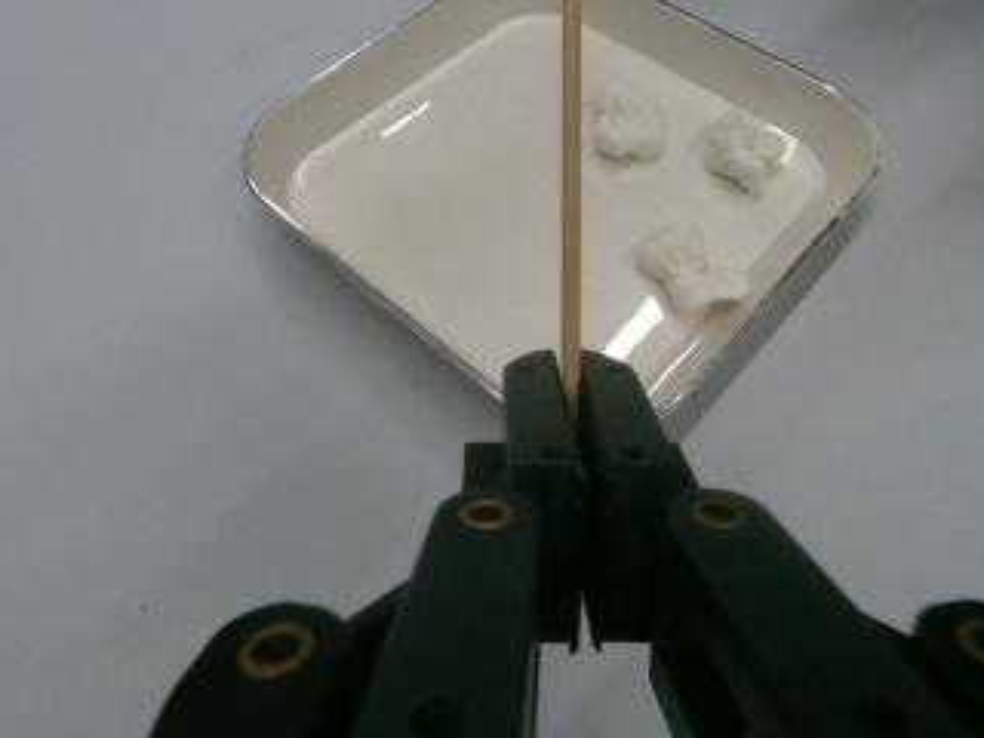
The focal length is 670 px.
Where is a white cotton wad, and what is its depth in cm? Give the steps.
Pixel: (628, 115)
Endpoints: (598, 123), (662, 123)
Span in the image = 662 − 598 = 64 px
True span ≈ 2.1 cm
Distance = focal length × true span ÷ span in the image = 670 × 2.1 ÷ 64 = 22.0 cm
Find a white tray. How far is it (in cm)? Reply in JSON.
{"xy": [401, 158], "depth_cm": 21.4}
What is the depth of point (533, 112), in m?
0.224
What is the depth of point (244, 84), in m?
0.235
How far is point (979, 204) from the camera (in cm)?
20.6
